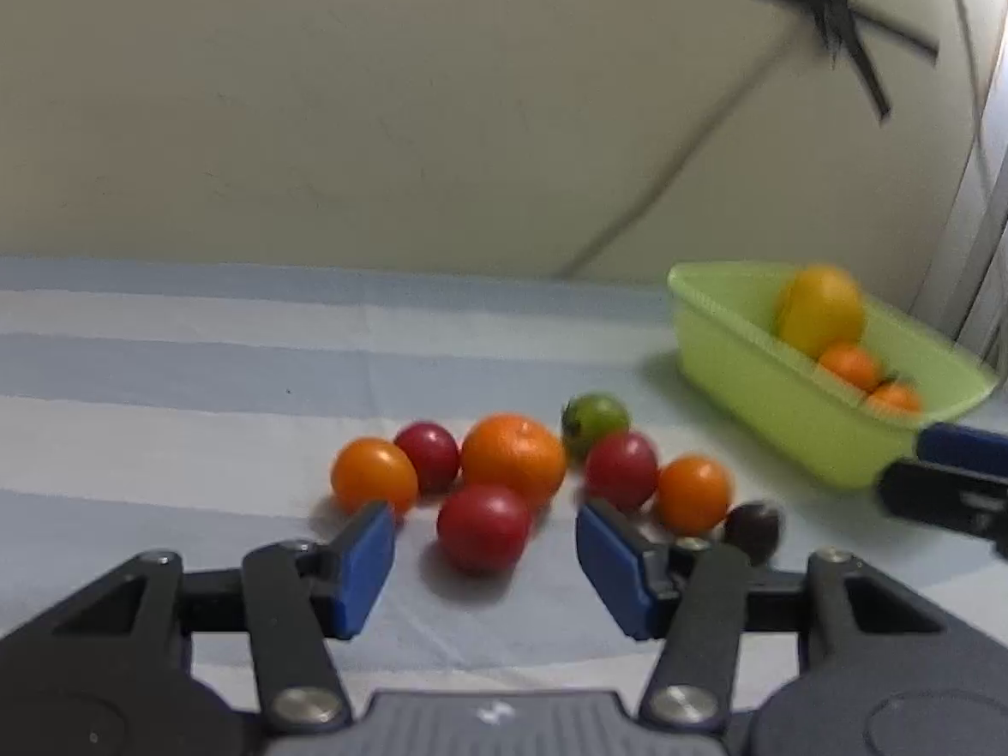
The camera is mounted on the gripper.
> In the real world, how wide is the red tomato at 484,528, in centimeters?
Around 3.0 centimeters.
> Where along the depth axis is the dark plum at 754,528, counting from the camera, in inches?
Around 8.6 inches.
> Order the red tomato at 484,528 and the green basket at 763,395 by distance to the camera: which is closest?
The red tomato.
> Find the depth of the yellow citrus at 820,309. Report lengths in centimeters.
Around 35.3 centimeters.
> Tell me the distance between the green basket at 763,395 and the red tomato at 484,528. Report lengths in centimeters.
Around 16.6 centimeters.
